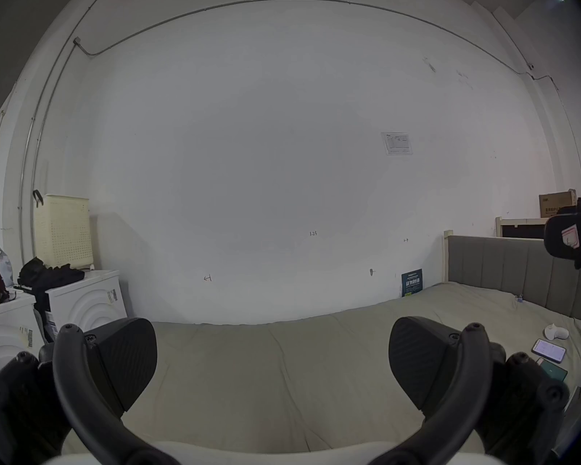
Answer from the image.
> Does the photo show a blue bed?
nope
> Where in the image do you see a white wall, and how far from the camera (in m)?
(x=264, y=147), 1.133 metres
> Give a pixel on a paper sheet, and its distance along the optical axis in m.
(x=396, y=143), 1.195 metres
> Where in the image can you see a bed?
(x=264, y=371)
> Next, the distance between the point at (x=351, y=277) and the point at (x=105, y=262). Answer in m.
roughly 1.686 metres
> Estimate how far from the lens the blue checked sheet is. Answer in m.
I'd need a view that shows the blue checked sheet, and this one doesn't.
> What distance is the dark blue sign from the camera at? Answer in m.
roughly 1.220 metres
